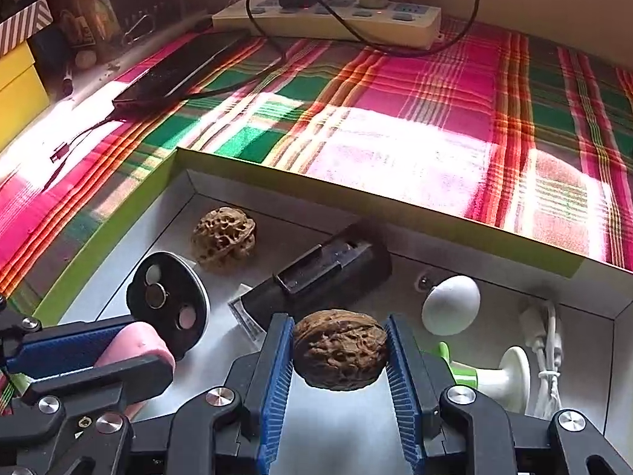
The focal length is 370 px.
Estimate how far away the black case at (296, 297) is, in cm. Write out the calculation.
Real size ≈ 6.5 cm
Edge pixels: (248, 328), (385, 243)
Apparent size = sqrt((385 - 248)^2 + (328 - 243)^2) = 161 px
Depth = focal length * real size / apparent size = 370 * 6.5 / 161 = 14.9 cm
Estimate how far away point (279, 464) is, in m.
0.118
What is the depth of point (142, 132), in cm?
26.4
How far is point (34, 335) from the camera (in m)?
0.099
